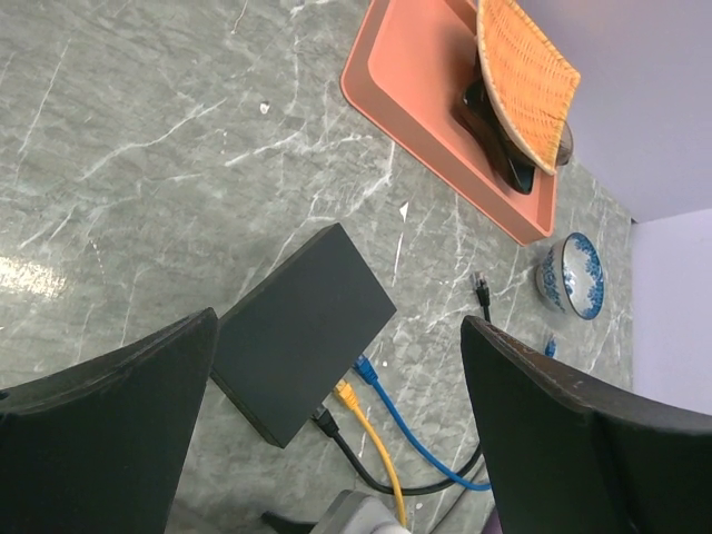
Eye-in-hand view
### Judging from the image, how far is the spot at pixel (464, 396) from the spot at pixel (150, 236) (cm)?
~36 cm

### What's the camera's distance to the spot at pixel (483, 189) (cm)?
~52 cm

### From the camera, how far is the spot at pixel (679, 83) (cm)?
~60 cm

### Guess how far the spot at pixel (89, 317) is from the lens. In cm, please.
~27 cm

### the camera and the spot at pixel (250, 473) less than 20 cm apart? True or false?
false

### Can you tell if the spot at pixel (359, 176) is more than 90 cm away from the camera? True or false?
false

